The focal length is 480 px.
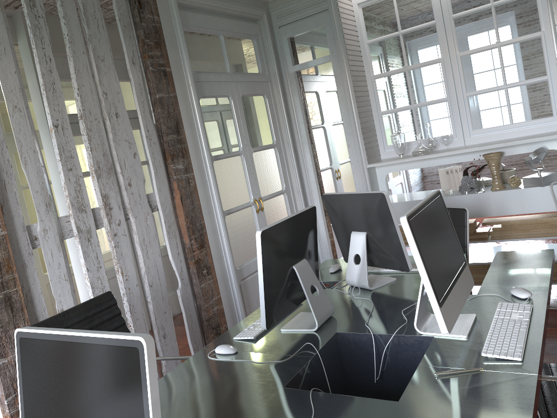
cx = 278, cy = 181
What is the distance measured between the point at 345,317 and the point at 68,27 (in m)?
2.08

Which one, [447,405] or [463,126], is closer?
[447,405]

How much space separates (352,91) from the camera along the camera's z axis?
4.06m

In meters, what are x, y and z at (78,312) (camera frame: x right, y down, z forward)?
(-0.87, 0.56, 2.08)

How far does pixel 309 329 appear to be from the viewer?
2.04 metres

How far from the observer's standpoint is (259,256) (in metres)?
1.90

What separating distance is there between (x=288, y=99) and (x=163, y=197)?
1.77 meters

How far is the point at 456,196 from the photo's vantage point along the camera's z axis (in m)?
3.77

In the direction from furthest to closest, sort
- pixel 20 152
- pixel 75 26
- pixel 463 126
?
1. pixel 463 126
2. pixel 75 26
3. pixel 20 152

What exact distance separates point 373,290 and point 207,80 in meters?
1.98

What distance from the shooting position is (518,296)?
1930 millimetres

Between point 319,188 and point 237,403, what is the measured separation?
9.73 ft

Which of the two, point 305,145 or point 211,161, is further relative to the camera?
point 305,145

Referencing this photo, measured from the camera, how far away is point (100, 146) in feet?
8.81

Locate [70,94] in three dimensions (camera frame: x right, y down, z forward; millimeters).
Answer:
(-2269, -952, 5266)

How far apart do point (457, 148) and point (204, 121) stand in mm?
2025

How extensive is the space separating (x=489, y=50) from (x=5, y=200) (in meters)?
3.50

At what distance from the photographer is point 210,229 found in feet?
10.8

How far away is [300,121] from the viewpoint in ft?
14.3

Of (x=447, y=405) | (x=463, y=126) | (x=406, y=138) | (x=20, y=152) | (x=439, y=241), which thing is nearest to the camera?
(x=447, y=405)

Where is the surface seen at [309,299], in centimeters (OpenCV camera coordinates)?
(13, 50, 204)

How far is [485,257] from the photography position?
12.7 ft
